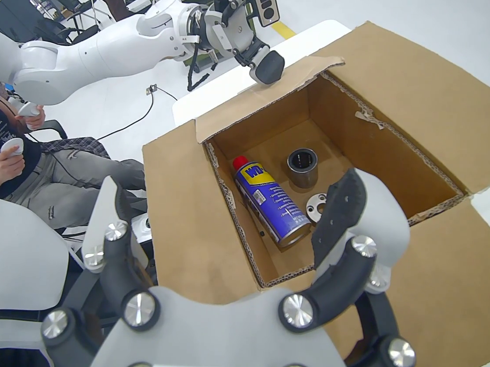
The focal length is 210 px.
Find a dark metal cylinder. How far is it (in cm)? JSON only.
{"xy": [302, 160], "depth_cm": 38.8}
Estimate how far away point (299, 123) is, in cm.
48.3
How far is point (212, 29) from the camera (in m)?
0.31
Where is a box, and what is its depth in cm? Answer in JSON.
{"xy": [396, 112], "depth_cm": 25.2}
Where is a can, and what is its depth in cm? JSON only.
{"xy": [283, 220], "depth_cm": 33.2}
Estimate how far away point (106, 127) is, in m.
1.84
